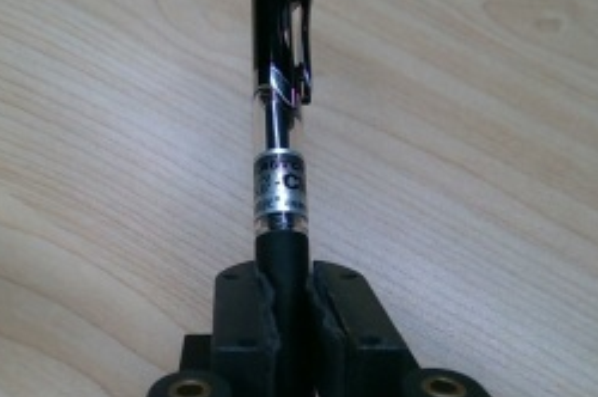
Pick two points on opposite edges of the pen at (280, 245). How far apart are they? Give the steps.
Real size: about 1.0 cm
Edge pixels: (257, 246), (307, 245)
Apparent size = sqrt((307 - 257)^2 + (246 - 245)^2) = 50 px
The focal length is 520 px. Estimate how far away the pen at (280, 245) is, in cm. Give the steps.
Distance from the camera = focal length * real size / apparent size = 520 * 1.0 / 50 = 10.4 cm
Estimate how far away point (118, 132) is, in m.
0.18
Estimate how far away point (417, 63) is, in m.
0.18
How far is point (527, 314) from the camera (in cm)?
15.2
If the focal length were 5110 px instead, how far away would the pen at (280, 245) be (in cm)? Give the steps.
Distance from the camera = focal length * real size / apparent size = 5110 * 1.0 / 50 = 102.2 cm
